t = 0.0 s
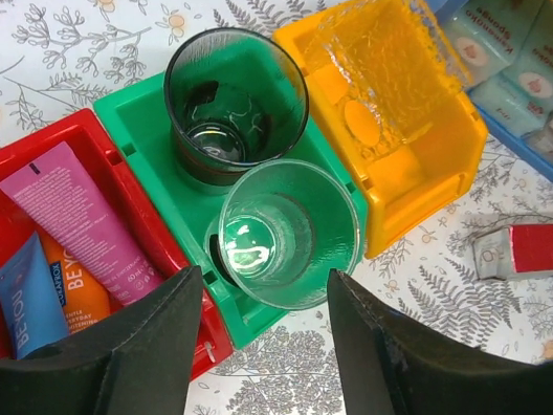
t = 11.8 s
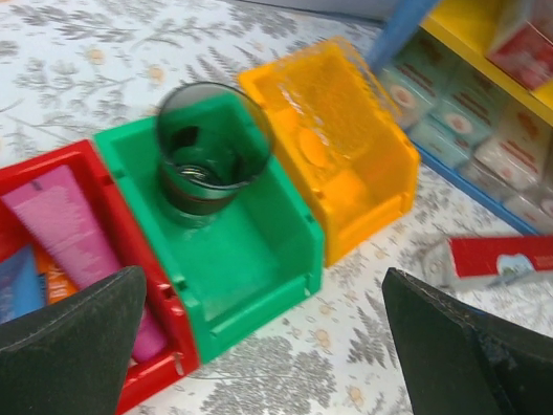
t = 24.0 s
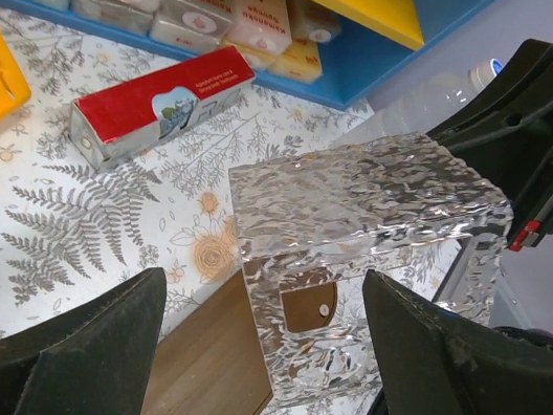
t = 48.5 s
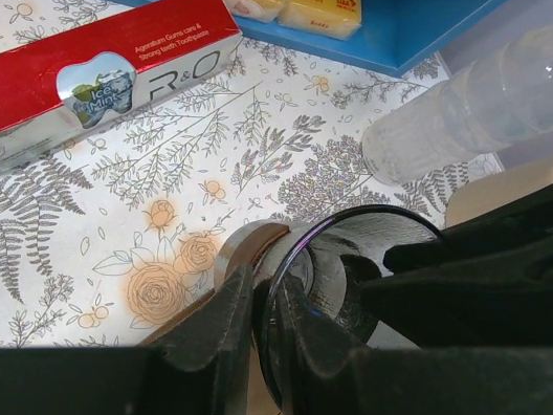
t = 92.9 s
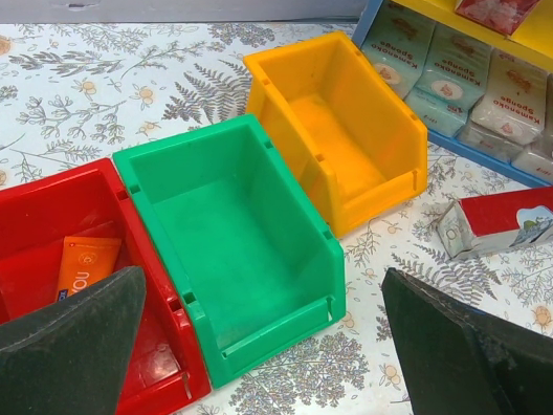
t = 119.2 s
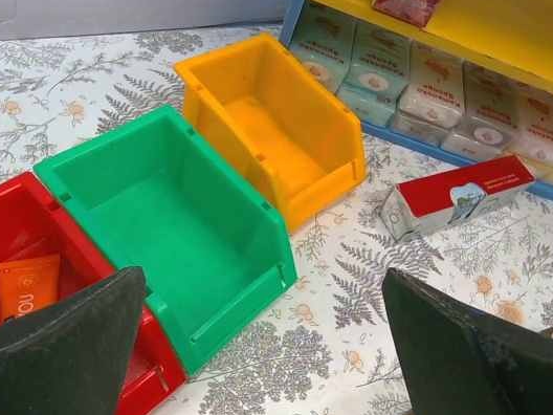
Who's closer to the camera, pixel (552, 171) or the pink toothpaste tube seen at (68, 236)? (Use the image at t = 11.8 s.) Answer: pink toothpaste tube seen at (68, 236)
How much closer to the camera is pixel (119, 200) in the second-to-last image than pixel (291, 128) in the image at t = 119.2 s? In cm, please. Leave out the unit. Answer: 18.1
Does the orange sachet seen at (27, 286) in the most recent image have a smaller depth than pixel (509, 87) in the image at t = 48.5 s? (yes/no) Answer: no
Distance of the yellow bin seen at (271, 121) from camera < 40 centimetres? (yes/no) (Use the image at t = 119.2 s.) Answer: no
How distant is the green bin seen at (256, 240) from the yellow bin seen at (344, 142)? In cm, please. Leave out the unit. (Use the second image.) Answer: 14.1
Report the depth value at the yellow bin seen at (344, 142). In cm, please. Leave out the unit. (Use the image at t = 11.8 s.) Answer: 43.0
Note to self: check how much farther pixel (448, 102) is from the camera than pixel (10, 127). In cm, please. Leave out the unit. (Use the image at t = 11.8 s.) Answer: 9.4
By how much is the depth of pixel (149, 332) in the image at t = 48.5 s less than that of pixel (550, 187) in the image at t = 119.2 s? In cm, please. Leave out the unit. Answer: 25.9
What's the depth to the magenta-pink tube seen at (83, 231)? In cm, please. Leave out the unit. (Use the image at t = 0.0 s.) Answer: 24.2
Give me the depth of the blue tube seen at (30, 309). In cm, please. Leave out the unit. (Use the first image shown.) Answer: 23.0
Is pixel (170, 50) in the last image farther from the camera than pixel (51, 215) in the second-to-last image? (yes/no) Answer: yes
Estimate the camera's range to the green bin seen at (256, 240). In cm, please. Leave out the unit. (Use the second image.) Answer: 38.1
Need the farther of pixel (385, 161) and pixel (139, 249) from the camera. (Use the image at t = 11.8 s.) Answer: pixel (385, 161)
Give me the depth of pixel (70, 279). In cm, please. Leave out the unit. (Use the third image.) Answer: 30.8
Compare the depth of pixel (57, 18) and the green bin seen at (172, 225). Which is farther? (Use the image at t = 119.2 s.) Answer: pixel (57, 18)
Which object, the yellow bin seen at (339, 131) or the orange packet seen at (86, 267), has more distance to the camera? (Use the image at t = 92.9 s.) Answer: yellow bin
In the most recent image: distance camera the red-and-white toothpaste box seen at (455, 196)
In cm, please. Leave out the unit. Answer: 43.1
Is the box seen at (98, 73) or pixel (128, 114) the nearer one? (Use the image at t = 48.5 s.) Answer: box seen at (98, 73)
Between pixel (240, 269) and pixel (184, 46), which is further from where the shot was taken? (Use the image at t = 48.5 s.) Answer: pixel (184, 46)
